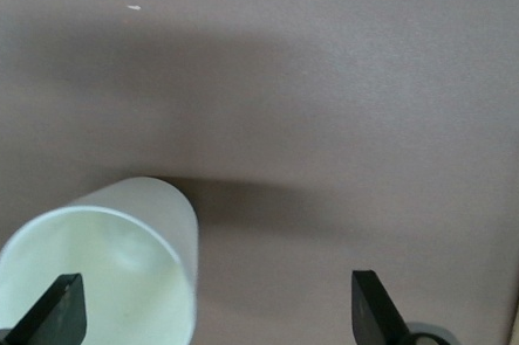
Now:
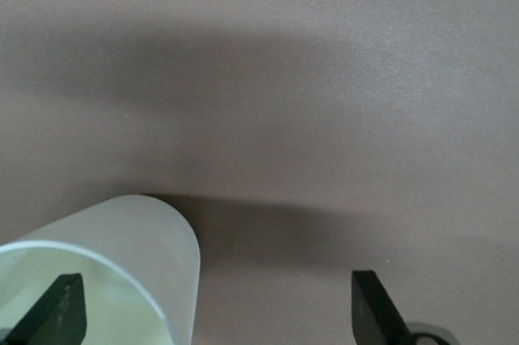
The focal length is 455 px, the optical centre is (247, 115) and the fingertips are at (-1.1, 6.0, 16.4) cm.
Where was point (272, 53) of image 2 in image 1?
[257, 59]
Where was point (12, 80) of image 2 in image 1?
[36, 80]
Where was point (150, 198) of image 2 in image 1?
[155, 179]
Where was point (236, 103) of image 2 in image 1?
[227, 100]
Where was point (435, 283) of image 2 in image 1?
[389, 248]
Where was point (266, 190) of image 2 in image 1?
[252, 172]
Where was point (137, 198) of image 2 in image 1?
[144, 180]
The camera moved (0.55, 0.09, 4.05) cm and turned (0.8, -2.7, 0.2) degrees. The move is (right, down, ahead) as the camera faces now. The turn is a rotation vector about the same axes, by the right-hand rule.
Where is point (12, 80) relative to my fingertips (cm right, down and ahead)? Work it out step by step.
Same point in image 1: (36, 80)
Lens distortion: small
Corrected for the turn = (36, 80) rotated by (-0.8, 2.7, -0.2) degrees = (62, 88)
Parallax in x = 62 − 12 = 50 px
Pixels from centre = 62 − 247 = -185 px
Depth = (focal length × move right − pixels from centre × move ahead) / parallax = (455 × 0.55 − (-185) × 4.05) / 50 = (250.25 − (-749.25)) / 50 = 999.5 / 50 = 20.0 cm
Right of the camera = (x − centre x) × depth / focal length = (12 − 247) × 20.0 / 455 = -10.3 cm
Down from the camera = (y − centre y) × depth / focal length = (80 − 115) × 20.0 / 455 = -1.5 cm
Offset = (right, down, depth) − fingertips = (-10.3, -1.5, 20.0) − (-1.1, 6.0, 16.4) = (-9.2, -7.5, 3.6) cm
Would the fingertips close on that exact spot? no
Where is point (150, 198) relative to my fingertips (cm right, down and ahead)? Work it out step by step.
Same point in image 1: (155, 179)
Lens distortion: small
Corrected for the turn = (155, 179) rotated by (-0.8, 2.7, -0.2) degrees = (177, 185)
Parallax in x = 177 − 150 = 27 px
Pixels from centre = 177 − 247 = -70 px
Depth = (focal length × move right − pixels from centre × move ahead) / parallax = (455 × 0.55 − (-70) × 4.05) / 27 = (250.25 − (-283.5)) / 27 = 533.75 / 27 = 19.8 cm
Right of the camera = (x − centre x) × depth / focal length = (150 − 247) × 19.8 / 455 = -4.2 cm
Down from the camera = (y − centre y) × depth / focal length = (198 − 115) × 19.8 / 455 = 3.6 cm
Offset = (right, down, depth) − fingertips = (-4.2, 3.6, 19.8) − (-1.1, 6.0, 16.4) = (-3.1, -2.4, 3.4) cm
Would the fingertips close on that exact spot? no
